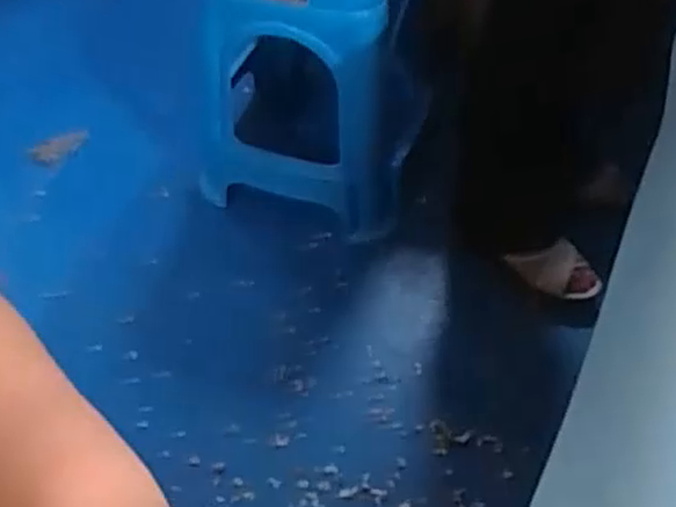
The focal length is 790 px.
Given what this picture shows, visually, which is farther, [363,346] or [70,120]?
[70,120]

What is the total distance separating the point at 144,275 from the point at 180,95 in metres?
0.47

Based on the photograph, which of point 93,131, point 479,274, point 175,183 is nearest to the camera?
point 479,274

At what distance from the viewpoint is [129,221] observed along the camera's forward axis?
140.2cm

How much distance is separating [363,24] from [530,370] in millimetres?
533

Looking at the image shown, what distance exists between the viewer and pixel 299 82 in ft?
4.75

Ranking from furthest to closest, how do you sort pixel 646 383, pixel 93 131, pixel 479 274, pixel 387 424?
pixel 93 131
pixel 479 274
pixel 387 424
pixel 646 383

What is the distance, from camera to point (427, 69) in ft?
4.15

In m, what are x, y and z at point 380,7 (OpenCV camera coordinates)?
(0.059, -0.340, 1.069)

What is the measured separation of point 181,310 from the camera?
125.3 centimetres

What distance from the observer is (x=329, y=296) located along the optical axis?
1234 millimetres

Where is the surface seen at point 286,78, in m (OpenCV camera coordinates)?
(-0.096, -0.327, 1.451)

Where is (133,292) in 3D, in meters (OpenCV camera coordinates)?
(-0.336, 0.063, 1.305)

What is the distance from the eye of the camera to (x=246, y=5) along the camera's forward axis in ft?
3.50

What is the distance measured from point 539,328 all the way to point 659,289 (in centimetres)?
76.1

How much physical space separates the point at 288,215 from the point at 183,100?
459 millimetres

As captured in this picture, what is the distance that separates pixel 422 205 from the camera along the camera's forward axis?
4.437 feet

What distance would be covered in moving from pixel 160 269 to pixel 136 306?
0.07 m

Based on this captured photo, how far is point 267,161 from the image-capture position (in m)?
1.25

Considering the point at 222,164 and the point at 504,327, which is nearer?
the point at 504,327

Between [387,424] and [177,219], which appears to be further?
[177,219]

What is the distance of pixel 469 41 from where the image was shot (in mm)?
1262

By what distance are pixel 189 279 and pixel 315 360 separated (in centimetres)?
25.4
